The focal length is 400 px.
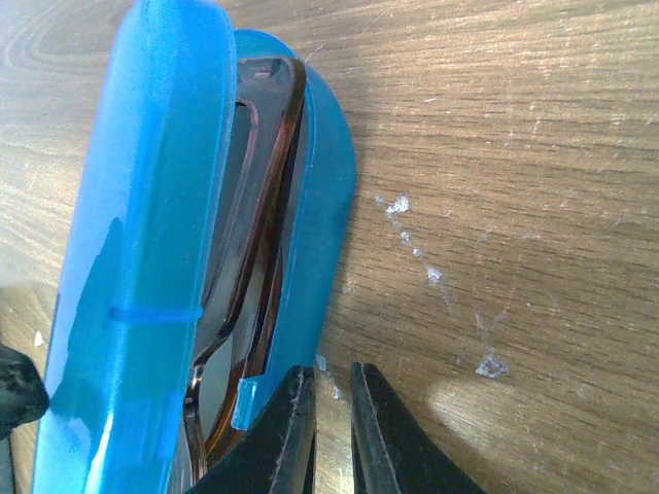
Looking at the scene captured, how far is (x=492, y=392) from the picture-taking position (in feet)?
0.263

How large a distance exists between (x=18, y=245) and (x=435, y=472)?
0.295m

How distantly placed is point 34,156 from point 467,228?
26.9 cm

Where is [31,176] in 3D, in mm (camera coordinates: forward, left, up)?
(245, 184, 44)

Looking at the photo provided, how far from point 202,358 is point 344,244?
4.4 centimetres

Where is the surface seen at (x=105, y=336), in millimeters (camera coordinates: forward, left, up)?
(68, 38, -15)

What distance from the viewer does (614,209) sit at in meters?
0.070

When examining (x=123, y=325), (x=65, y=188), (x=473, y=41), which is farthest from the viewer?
(x=65, y=188)

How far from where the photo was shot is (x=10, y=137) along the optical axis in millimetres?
273

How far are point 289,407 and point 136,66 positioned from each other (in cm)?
6.6

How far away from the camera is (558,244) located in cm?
7.5

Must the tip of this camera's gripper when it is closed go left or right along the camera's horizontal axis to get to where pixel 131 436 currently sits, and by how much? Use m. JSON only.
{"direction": "left", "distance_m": 0.034}

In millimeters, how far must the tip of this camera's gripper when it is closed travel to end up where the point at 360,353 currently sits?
10

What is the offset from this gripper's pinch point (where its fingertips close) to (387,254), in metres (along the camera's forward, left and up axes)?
(0.000, -0.013, 0.031)

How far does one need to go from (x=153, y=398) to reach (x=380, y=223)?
0.060m

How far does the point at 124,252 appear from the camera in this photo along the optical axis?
0.215ft

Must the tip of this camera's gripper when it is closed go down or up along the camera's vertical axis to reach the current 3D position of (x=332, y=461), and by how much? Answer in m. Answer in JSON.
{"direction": "down", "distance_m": 0.022}

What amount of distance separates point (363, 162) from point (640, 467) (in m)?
0.080

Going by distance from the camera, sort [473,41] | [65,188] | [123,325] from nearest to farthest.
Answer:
[123,325] → [473,41] → [65,188]

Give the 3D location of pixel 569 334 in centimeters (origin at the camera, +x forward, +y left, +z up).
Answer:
(7.3, -4.4, -1.6)

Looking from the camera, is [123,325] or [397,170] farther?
[397,170]

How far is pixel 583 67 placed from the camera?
7.3cm

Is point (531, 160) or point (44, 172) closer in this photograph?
point (531, 160)

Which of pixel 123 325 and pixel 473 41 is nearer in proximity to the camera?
pixel 123 325

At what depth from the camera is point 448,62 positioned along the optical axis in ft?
0.292

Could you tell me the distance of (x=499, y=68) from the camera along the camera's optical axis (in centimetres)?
8.2

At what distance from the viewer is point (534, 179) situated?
0.078 m
